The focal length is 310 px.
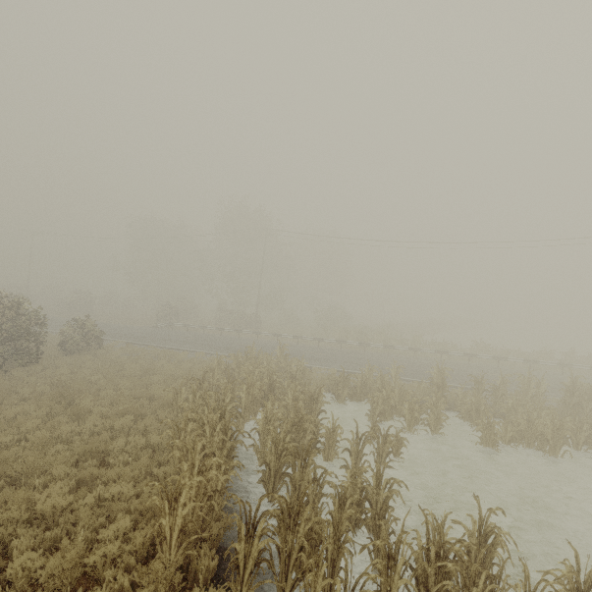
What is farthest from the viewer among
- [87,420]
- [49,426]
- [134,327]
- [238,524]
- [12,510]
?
[134,327]

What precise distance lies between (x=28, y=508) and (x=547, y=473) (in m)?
14.5

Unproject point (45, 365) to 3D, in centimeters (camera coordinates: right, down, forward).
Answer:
(-1310, 368, 1667)

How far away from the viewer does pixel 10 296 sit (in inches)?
930

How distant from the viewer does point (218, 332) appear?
33.5 meters

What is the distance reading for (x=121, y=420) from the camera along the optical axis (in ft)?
32.5

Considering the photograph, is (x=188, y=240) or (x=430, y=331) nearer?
(x=430, y=331)

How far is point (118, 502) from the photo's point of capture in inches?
258

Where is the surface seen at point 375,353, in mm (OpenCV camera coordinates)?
(6561, 4806, 25700)

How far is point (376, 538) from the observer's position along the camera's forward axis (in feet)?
18.9

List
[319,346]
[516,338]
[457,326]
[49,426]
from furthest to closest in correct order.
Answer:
[457,326] > [516,338] > [319,346] > [49,426]

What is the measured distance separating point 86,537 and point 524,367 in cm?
2809

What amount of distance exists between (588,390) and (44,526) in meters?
17.7

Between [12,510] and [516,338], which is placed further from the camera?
[516,338]

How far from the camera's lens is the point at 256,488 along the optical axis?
805 centimetres

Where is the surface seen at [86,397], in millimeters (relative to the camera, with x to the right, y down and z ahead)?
(-7878, 3834, 11971)

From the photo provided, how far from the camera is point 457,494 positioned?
8.99 meters

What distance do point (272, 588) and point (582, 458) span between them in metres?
12.0

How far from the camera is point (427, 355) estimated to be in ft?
87.7
